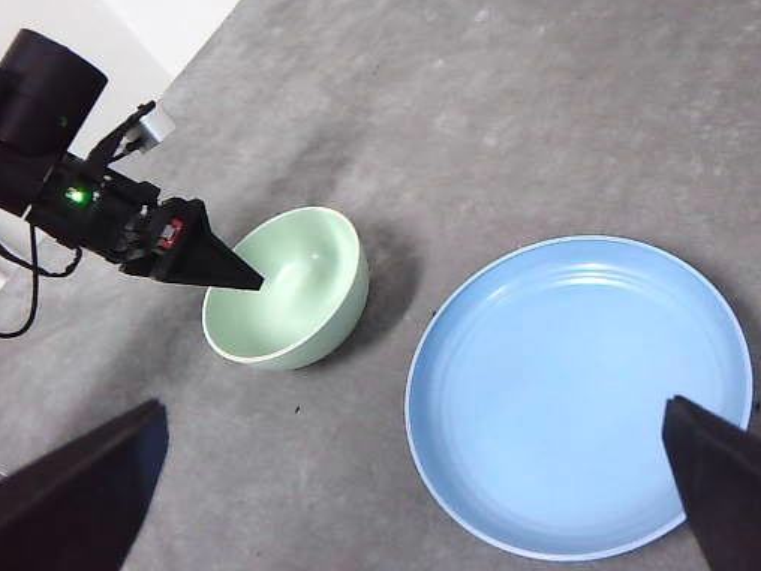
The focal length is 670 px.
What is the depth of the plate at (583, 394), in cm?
38.3
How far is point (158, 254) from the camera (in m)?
0.465
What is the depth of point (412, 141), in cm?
60.4
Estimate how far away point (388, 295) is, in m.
0.510
